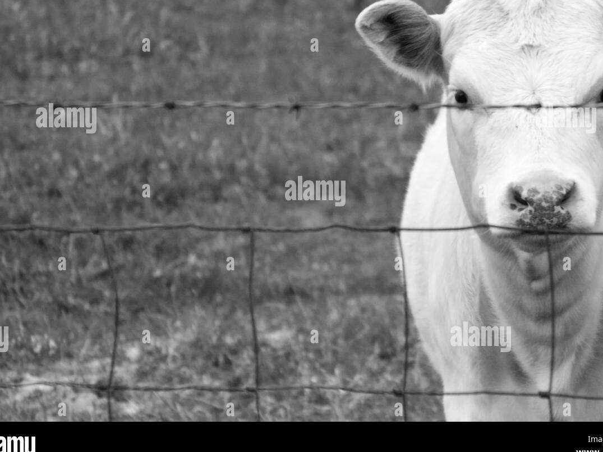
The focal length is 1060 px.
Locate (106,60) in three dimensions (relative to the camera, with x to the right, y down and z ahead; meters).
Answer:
(-1.82, -1.54, 9.88)

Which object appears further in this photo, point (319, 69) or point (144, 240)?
point (319, 69)

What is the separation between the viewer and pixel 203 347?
20.8 ft

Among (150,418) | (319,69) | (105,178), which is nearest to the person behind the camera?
(150,418)

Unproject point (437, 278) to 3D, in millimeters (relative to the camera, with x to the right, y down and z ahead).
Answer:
(575, 225, 4479)

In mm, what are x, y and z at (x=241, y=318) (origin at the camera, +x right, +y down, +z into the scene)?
(-381, 590, 6733)

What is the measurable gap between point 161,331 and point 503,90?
347cm

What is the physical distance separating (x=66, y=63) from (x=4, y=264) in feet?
10.8

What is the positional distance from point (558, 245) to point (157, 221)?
4613 mm

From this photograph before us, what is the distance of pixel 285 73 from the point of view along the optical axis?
32.4ft

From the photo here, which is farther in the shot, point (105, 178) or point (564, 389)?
point (105, 178)

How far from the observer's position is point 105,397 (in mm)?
5819

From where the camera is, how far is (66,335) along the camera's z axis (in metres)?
6.45

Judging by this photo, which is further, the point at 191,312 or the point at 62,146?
the point at 62,146

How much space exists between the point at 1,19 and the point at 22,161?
98.8 inches

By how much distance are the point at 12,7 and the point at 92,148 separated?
103 inches

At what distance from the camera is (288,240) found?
7.80m

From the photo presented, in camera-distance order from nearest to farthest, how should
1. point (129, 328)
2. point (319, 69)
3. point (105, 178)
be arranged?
point (129, 328)
point (105, 178)
point (319, 69)

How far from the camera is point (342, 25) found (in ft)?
36.1

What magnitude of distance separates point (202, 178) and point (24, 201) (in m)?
1.37

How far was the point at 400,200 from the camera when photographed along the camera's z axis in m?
8.33

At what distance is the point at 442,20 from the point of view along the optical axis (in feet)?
13.6

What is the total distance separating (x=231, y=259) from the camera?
7.00 m
